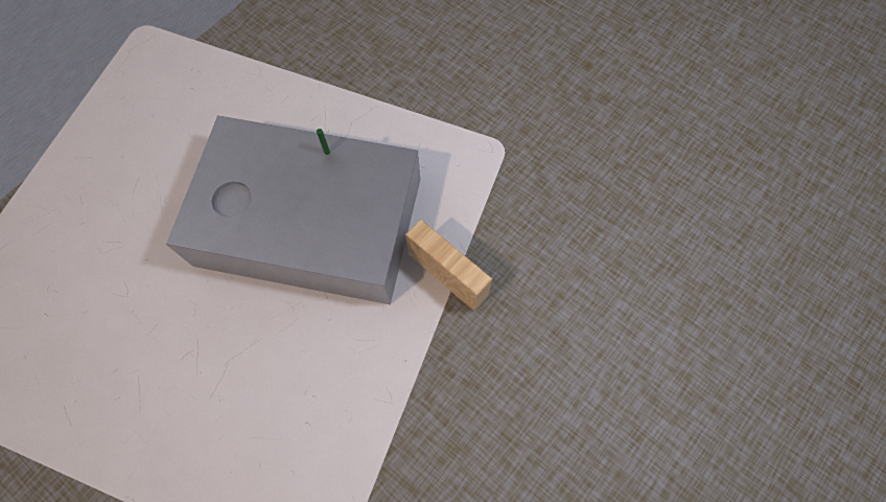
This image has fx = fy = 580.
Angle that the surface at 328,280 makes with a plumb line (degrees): 0°
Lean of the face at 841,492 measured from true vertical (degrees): 90°
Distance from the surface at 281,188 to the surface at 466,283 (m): 0.17 m
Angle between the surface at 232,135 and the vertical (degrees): 90°
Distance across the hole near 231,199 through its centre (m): 0.03 m
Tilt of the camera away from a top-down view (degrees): 21°
